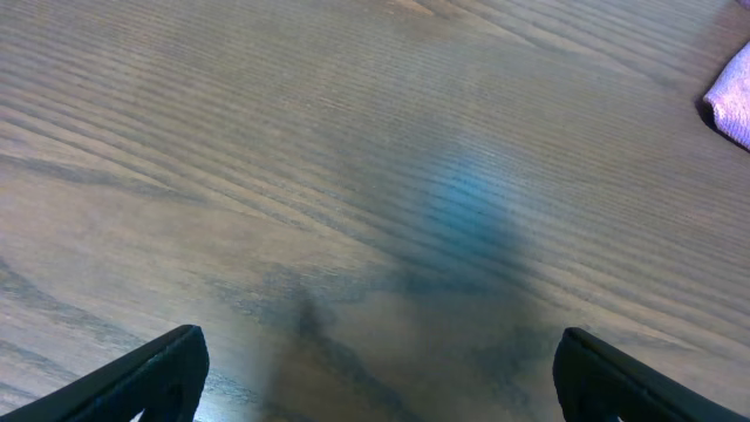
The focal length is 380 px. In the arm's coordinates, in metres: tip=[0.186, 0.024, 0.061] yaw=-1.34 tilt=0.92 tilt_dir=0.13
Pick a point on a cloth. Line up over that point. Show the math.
Cloth: pixel (728, 97)
Going straight down, the gripper lands at: (351, 368)
Error right in the image: about 0.238 m
Error up in the image: about 0.165 m
Image right, in the arm's axes = (cos(yaw), sin(yaw)) = (cos(-1.34), sin(-1.34)) = (0.229, -0.973)
Image up, in the arm's axes = (-sin(yaw), cos(yaw)) = (0.973, 0.229)
Move = error right * image right + error up * image up = 0.238 * (0.229, -0.973) + 0.165 * (0.973, 0.229) = (0.215, -0.194) m
New position = tip + move = (0.186, 0.024) + (0.215, -0.194) = (0.401, -0.170) m
Length of the move = sqrt(0.215^2 + (-0.194)^2) = 0.290 m
Lined up to begin with (within 0.02 m)? 0.290 >= 0.02, so no
